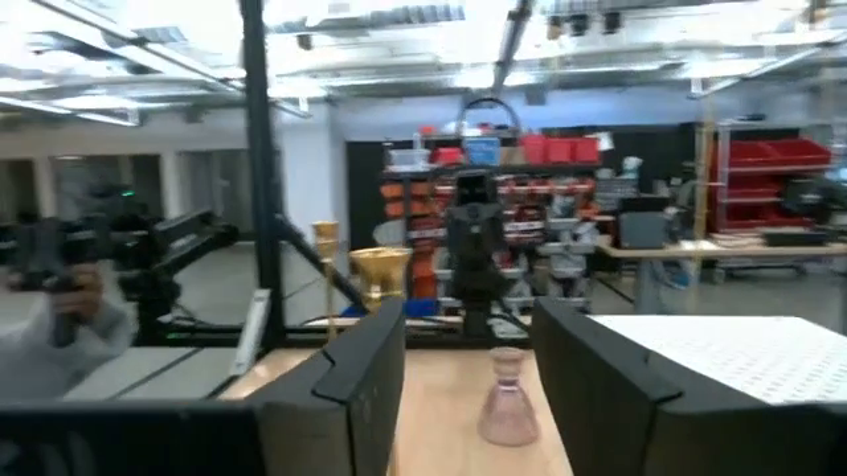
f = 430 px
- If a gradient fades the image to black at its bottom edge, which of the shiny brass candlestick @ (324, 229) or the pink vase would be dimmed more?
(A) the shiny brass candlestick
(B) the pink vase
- B
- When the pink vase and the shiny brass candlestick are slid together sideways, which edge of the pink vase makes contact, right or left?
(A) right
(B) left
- B
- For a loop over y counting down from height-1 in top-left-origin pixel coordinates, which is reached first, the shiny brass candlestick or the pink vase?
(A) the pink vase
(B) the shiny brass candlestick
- A
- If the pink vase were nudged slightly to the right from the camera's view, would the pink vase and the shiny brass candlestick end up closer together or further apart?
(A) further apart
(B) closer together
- A
